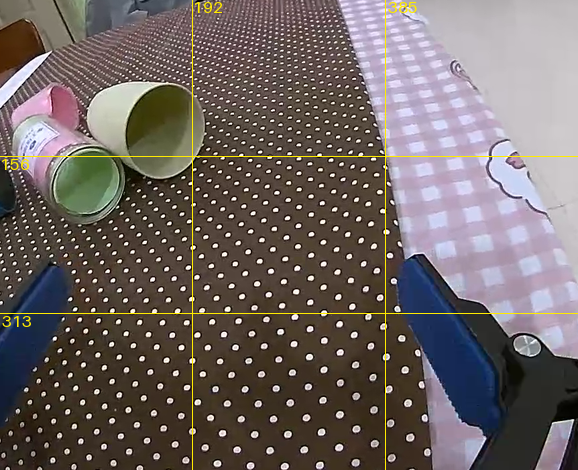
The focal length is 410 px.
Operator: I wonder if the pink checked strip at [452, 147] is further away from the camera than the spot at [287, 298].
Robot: yes
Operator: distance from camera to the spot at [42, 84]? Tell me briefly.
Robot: Roughly 0.598 m.
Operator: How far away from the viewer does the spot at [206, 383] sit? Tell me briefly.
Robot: Depth: 0.214 m.
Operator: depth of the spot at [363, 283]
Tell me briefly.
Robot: Close to 0.231 m.
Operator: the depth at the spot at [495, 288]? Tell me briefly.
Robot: 0.212 m, roughly.
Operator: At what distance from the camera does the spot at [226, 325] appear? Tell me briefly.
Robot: The spot at [226, 325] sits about 0.237 m away.
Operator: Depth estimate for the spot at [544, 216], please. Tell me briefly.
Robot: The depth is 0.229 m.
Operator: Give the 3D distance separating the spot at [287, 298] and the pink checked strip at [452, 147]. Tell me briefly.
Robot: They're about 0.164 m apart.
